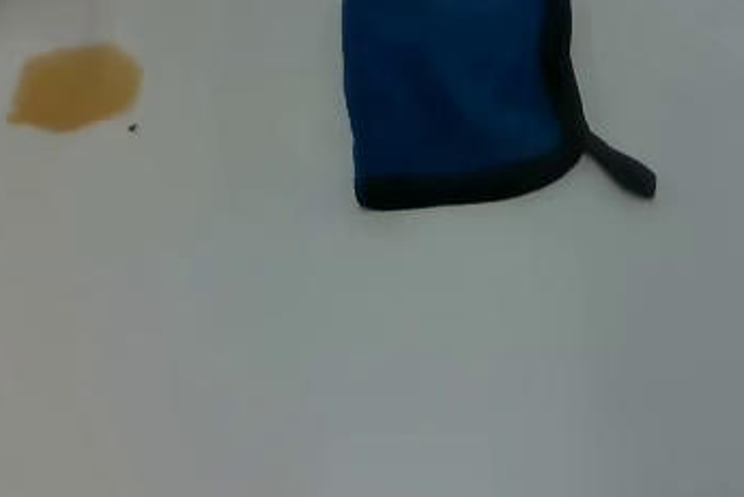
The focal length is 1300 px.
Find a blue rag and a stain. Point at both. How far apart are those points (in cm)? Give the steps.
Blue rag: at (461, 93), depth ≈ 58.1 cm
Stain: at (74, 89), depth ≈ 60.8 cm
Offset in the image plane ≈ 17.9 cm
Depth offset = 60.8 - 58.1 = 2.7 cm
Straight-line distance = √(offset in the image plane² + depth offset²) = √(17.9² + 2.7²) = 18.1 cm
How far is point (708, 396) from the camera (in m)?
0.508
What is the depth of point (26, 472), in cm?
50.9
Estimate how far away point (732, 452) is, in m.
0.496
